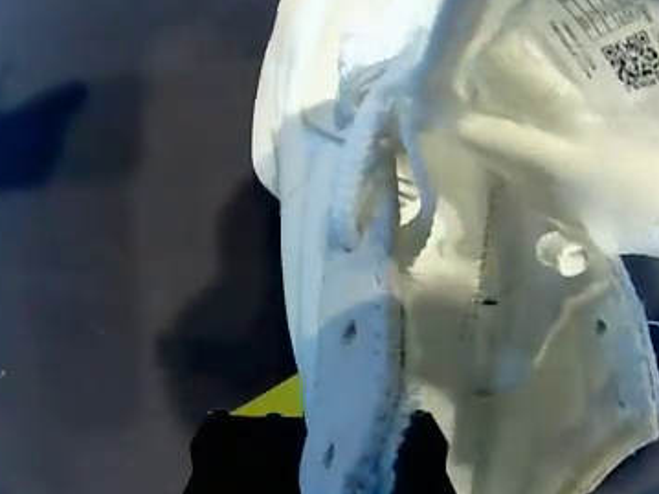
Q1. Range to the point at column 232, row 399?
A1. The z-distance from the camera to the point at column 232, row 399 is 0.168 m.

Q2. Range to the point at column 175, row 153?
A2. The z-distance from the camera to the point at column 175, row 153 is 0.171 m.

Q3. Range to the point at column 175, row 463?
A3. The z-distance from the camera to the point at column 175, row 463 is 0.168 m.

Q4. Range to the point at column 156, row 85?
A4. The z-distance from the camera to the point at column 156, row 85 is 0.171 m.

